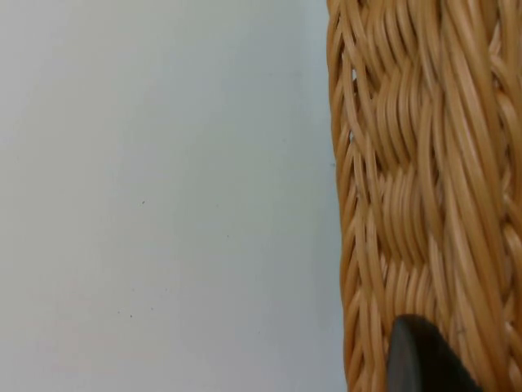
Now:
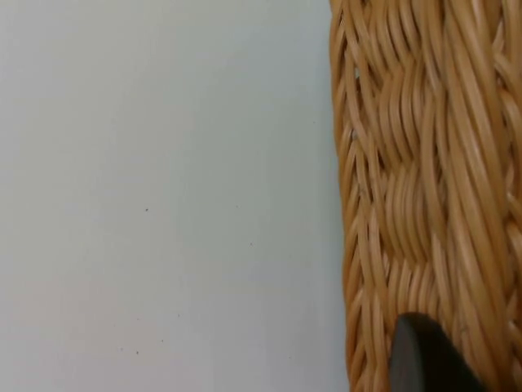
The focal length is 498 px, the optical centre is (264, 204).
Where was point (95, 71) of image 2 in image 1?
[128, 76]
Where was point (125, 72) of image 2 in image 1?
[151, 77]
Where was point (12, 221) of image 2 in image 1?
[61, 191]
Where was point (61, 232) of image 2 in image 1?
[98, 202]
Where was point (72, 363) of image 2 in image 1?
[105, 307]
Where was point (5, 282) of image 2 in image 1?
[54, 238]
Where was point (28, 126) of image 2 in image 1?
[74, 117]
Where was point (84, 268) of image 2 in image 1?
[116, 232]
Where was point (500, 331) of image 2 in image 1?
on the gripper
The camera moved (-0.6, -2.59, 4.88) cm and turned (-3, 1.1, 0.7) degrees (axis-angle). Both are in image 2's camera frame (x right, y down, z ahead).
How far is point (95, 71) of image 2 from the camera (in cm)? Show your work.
In image 1: (128, 76)
Lens distortion: small
Corrected for the turn = (128, 76) rotated by (3, -1.1, -0.7) degrees = (114, 49)
Parallax in y = 49 - 71 = -22 px
Pixels from centre = 49 - 204 = -155 px
Depth = (focal length · move down - pixels from centre · move ahead) / parallax = (498 · (-2.59) - (-155) · 4.88) / (-22) = (-1289.82 - (-756.4)) / (-22) = -533.42 / (-22) = 24.2 cm
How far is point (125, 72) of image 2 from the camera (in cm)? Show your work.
In image 1: (151, 77)
Lens distortion: small
Corrected for the turn = (151, 77) rotated by (3, -1.1, -0.7) degrees = (137, 50)
Parallax in y = 50 - 72 = -22 px
Pixels from centre = 50 - 204 = -154 px
Depth = (focal length · move down - pixels from centre · move ahead) / parallax = (498 · (-2.59) - (-154) · 4.88) / (-22) = (-1289.82 - (-751.52)) / (-22) = -538.3 / (-22) = 24.5 cm
